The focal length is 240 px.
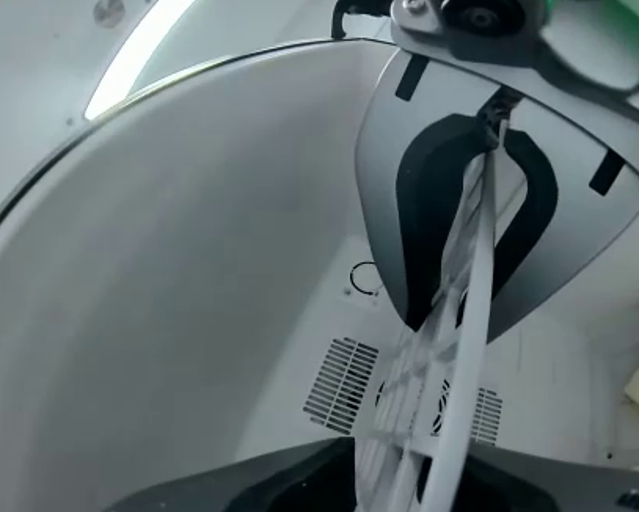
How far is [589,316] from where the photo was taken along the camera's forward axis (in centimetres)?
17.3

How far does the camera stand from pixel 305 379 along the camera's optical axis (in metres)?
0.200

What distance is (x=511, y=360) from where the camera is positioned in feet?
0.629

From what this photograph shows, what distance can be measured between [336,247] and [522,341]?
255mm

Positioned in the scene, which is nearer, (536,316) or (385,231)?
(385,231)

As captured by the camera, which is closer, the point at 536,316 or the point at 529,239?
the point at 529,239

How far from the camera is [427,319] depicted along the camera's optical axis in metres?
0.099

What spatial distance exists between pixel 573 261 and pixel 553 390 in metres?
0.265

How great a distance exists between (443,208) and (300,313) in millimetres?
174

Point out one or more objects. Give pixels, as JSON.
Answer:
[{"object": "shelf", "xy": [424, 427]}]

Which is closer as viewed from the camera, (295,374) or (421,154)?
(421,154)

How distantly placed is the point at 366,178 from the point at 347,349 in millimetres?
172

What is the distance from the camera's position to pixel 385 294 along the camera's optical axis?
25.3cm

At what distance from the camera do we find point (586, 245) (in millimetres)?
47

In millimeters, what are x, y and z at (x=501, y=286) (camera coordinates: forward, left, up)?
(69, -65, -8)

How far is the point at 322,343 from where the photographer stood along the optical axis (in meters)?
0.222

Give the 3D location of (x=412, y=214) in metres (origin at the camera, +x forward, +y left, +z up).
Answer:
(0.090, -0.036, 0.018)

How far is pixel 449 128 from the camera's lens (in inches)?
2.75
